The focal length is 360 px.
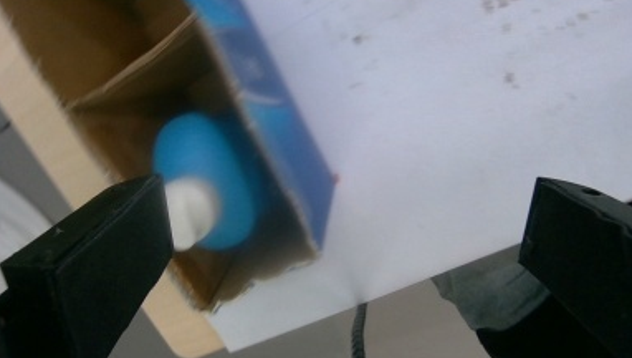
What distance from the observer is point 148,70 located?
215 millimetres

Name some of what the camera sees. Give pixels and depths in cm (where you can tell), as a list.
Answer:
- box (290, 149)
- blurred bottle (210, 188): 19.6 cm

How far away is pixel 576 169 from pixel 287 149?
0.291 meters

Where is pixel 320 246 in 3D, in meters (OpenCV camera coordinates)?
(0.002, 0.041, 0.221)

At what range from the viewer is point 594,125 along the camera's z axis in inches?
13.15

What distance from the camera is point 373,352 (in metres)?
1.210

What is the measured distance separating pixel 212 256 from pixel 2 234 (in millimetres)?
1359

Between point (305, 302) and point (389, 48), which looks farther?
point (305, 302)

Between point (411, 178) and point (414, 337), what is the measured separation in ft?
3.253

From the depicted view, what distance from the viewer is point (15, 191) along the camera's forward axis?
3.851ft

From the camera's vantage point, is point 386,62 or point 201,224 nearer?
point 201,224

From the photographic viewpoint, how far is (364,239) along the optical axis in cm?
38.3

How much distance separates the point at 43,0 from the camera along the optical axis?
224mm

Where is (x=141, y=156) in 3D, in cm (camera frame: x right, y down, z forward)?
(-12.0, -1.5, 24.3)

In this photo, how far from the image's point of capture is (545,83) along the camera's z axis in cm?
32.7

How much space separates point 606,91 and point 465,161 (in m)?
0.134

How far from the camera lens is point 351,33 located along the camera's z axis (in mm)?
328

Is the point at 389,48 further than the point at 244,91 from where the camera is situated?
Yes
